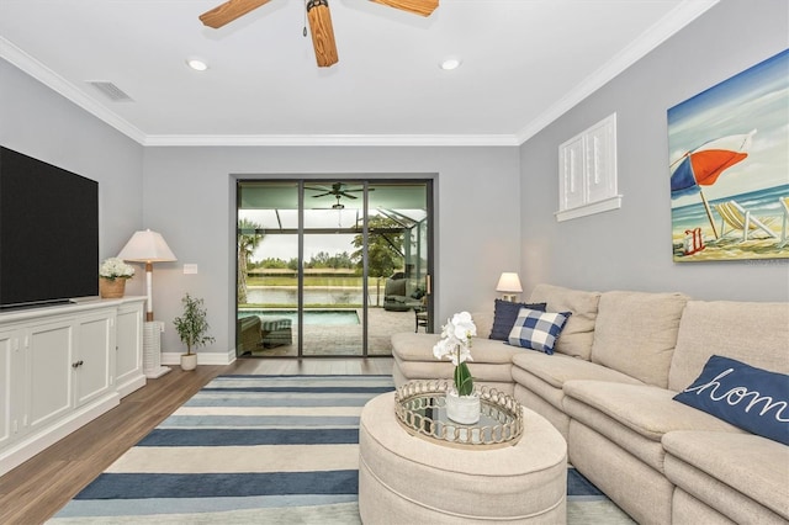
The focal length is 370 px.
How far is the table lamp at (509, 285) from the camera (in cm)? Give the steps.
Edges: (509, 271), (509, 301)
True span ≈ 32.1 cm
Apparent span = 301 − 271 = 30 px
Depth = focal length × true span / apparent span = 370 × 32.1 / 30 = 395.9 cm
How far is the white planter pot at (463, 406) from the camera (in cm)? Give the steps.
Edges: (455, 390), (455, 423)
True span ≈ 14.1 cm
Apparent span = 423 − 390 = 33 px
Depth = focal length × true span / apparent span = 370 × 14.1 / 33 = 158.1 cm
